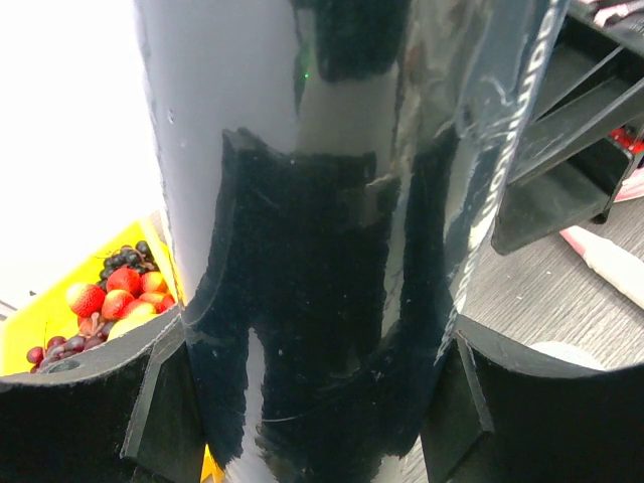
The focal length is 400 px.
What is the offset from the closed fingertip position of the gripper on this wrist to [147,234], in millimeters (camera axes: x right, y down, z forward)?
(-227, -30, 366)

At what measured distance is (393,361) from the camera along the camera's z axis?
0.077 m

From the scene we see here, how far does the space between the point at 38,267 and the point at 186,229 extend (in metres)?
0.738

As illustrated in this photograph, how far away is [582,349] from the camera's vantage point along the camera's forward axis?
0.296 m

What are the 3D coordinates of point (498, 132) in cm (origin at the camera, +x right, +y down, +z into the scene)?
(2.6, -1.7, 5.9)

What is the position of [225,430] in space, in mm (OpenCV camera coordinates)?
(-23, 45, 94)

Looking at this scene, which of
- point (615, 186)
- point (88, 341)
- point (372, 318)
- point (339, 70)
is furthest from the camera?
point (88, 341)

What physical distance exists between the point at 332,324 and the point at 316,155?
3.0 centimetres

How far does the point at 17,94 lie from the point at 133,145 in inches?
6.15

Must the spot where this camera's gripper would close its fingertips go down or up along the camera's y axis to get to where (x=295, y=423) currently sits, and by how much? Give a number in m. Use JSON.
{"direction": "down", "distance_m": 0.019}

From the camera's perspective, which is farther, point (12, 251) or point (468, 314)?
point (12, 251)

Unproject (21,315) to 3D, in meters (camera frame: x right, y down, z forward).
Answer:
(-0.410, 0.098, 0.531)

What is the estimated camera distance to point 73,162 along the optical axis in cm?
60.1

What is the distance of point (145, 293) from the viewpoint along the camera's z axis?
0.486 m

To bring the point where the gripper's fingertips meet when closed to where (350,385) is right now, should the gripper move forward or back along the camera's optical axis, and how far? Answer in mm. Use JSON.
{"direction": "back", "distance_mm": 72}

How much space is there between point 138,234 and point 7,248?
0.239m

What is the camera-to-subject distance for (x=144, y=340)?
0.296ft

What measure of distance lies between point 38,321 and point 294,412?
0.607 m

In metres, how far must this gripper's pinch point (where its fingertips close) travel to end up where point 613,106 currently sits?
0.158

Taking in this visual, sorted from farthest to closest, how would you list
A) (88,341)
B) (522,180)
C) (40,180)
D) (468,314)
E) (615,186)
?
(40,180) > (88,341) > (468,314) > (615,186) > (522,180)

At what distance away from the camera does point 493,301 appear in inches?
13.60

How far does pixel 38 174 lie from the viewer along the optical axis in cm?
58.6

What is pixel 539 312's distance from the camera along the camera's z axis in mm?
324

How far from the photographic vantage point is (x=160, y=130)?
62 millimetres

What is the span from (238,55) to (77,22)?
0.634 meters

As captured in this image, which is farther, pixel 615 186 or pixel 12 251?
pixel 12 251
